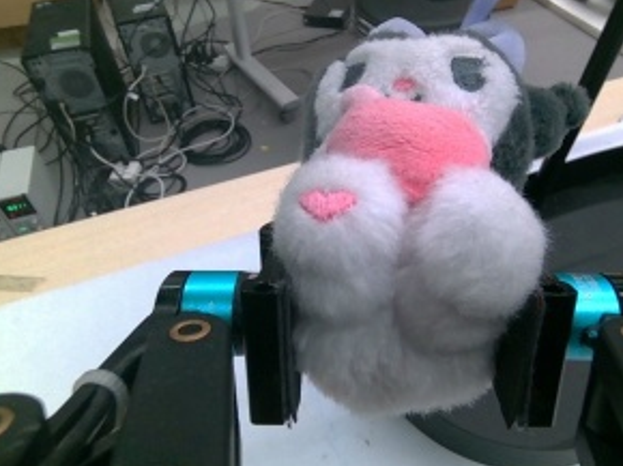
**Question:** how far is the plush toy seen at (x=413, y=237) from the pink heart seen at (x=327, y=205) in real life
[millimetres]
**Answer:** 14 mm.

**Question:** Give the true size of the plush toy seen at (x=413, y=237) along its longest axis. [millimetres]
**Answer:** 76 mm.

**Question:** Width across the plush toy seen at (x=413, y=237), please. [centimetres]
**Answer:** 4.3 cm.

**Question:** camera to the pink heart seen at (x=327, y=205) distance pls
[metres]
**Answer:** 0.074 m.

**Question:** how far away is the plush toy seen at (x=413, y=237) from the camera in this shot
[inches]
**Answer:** 2.8 in.

